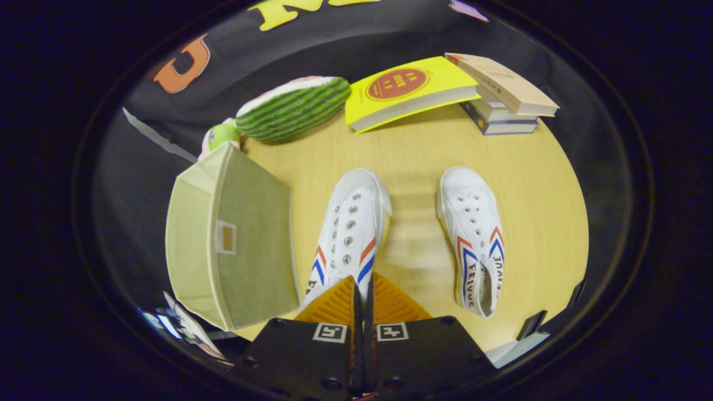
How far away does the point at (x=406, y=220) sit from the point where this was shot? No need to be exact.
approximately 258mm
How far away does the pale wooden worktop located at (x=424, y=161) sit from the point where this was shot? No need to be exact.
approximately 291mm
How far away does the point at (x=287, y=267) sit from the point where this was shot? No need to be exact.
approximately 249mm
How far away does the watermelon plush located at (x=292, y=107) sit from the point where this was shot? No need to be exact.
approximately 288mm
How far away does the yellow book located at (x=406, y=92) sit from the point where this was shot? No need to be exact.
approximately 256mm
